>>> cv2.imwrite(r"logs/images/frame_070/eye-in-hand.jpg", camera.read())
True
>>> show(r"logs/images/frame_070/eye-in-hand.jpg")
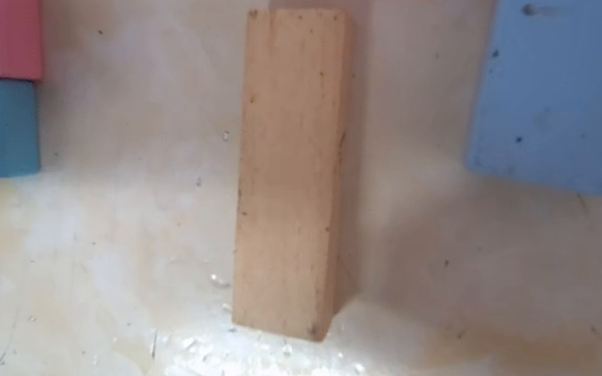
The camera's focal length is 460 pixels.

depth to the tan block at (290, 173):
11 cm.
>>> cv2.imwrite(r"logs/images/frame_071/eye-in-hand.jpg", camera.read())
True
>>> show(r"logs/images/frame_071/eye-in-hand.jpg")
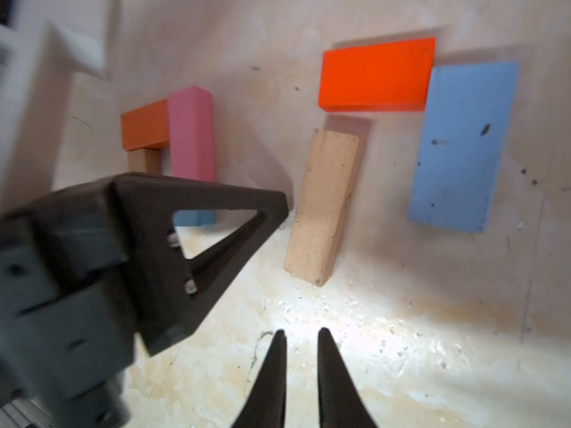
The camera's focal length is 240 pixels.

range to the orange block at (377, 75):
11 cm.
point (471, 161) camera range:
9 cm.
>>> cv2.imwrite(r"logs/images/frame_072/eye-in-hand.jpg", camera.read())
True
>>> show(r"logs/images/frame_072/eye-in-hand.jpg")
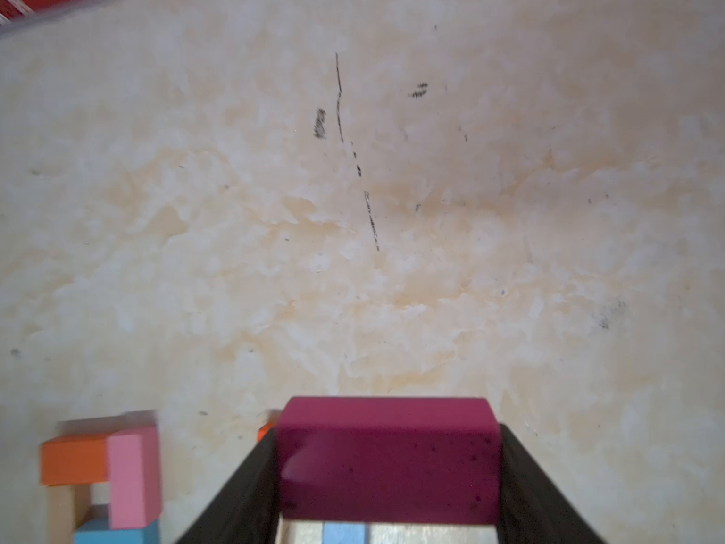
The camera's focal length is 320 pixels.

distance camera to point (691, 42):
20 cm.
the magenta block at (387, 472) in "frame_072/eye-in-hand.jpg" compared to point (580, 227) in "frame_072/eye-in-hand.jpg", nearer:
The magenta block at (387, 472) in "frame_072/eye-in-hand.jpg".
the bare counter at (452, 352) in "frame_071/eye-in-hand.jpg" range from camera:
11 cm.
